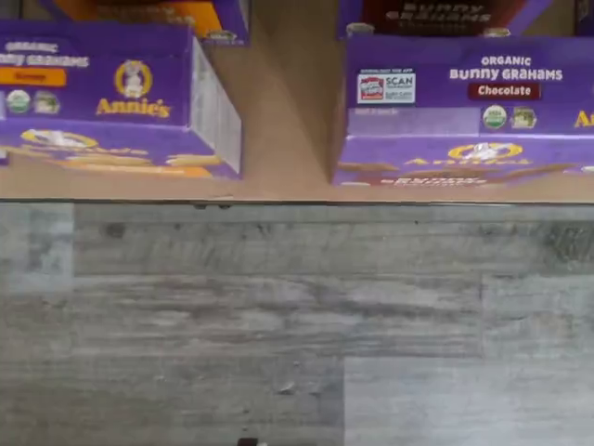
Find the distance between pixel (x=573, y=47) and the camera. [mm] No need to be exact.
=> 242
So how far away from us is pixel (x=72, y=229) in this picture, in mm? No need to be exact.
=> 513
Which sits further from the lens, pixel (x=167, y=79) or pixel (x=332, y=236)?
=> pixel (x=332, y=236)
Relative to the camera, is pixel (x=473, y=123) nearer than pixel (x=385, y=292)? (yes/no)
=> Yes.
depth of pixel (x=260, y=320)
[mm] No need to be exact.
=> 509
